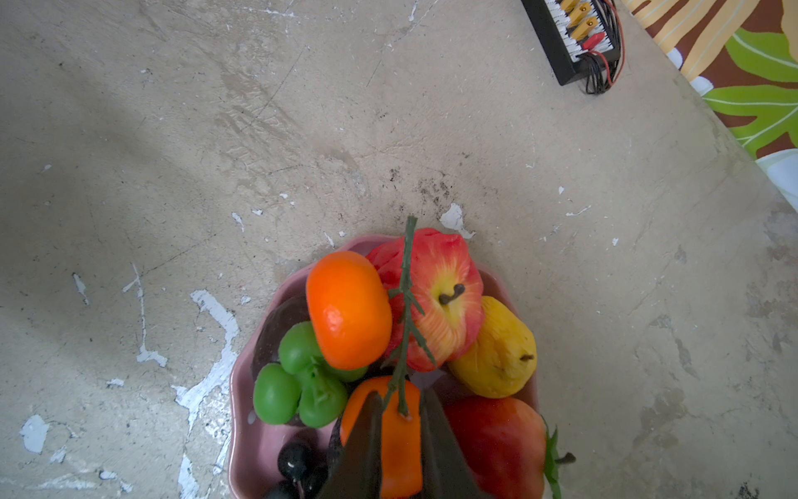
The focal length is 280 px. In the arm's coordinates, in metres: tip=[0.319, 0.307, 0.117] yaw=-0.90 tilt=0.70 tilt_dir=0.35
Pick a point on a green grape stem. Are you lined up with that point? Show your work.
Green grape stem: pixel (409, 301)
Spot straight below the gripper: (389, 396)
Offset right in the image: about 0.010 m
Offset up in the image: about 0.034 m
Image right, in the arm's axes = (cos(yaw), sin(yaw)) = (cos(-0.90), sin(-0.90)) = (0.622, -0.783)
Image up, in the arm's axes = (-sin(yaw), cos(yaw)) = (0.783, 0.622)
Move = offset right * image right + offset up * image up = 0.010 * (0.622, -0.783) + 0.034 * (0.783, 0.622) = (0.033, 0.013) m
Goal = tip + move = (0.319, 0.307) + (0.033, 0.013) = (0.352, 0.320) m
Length of the move = sqrt(0.033^2 + 0.013^2) = 0.035 m
Lined up (within 0.02 m)? 0.035 >= 0.02, so no
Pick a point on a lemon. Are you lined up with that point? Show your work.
Lemon: pixel (497, 349)
Spot straight below the gripper: (389, 396)
Offset right in the image: about 0.067 m
Offset up in the image: about 0.011 m
Image right, in the arm's axes = (cos(yaw), sin(yaw)) = (cos(-0.90), sin(-0.90)) = (0.622, -0.783)
Image up, in the arm's axes = (-sin(yaw), cos(yaw)) = (0.783, 0.622)
Move = offset right * image right + offset up * image up = 0.067 * (0.622, -0.783) + 0.011 * (0.783, 0.622) = (0.050, -0.046) m
Goal = tip + move = (0.319, 0.307) + (0.050, -0.046) = (0.369, 0.261) m
Length of the move = sqrt(0.050^2 + (-0.046)^2) = 0.068 m
Lined up (within 0.02 m)? 0.068 >= 0.02, so no
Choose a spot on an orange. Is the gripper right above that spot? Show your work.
Orange: pixel (400, 445)
Spot straight below the gripper: (389, 396)
Offset right in the image: about 0.004 m
Offset up in the image: about -0.016 m
Image right, in the arm's axes = (cos(yaw), sin(yaw)) = (cos(-0.90), sin(-0.90)) = (0.622, -0.783)
Image up, in the arm's axes = (-sin(yaw), cos(yaw)) = (0.783, 0.622)
Move = offset right * image right + offset up * image up = 0.004 * (0.622, -0.783) + (-0.016) * (0.783, 0.622) = (-0.010, -0.013) m
Goal = tip + move = (0.319, 0.307) + (-0.010, -0.013) = (0.309, 0.294) m
Length of the move = sqrt((-0.010)^2 + (-0.013)^2) = 0.016 m
Lined up (within 0.02 m)? 0.016 < 0.02, so yes
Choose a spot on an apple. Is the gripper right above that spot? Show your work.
Apple: pixel (449, 302)
Spot straight below the gripper: (389, 396)
Offset right in the image: about 0.032 m
Offset up in the image: about 0.034 m
Image right, in the arm's axes = (cos(yaw), sin(yaw)) = (cos(-0.90), sin(-0.90)) = (0.622, -0.783)
Image up, in the arm's axes = (-sin(yaw), cos(yaw)) = (0.783, 0.622)
Move = offset right * image right + offset up * image up = 0.032 * (0.622, -0.783) + 0.034 * (0.783, 0.622) = (0.047, -0.004) m
Goal = tip + move = (0.319, 0.307) + (0.047, -0.004) = (0.366, 0.303) m
Length of the move = sqrt(0.047^2 + (-0.004)^2) = 0.047 m
Lined up (within 0.02 m)? 0.047 >= 0.02, so no
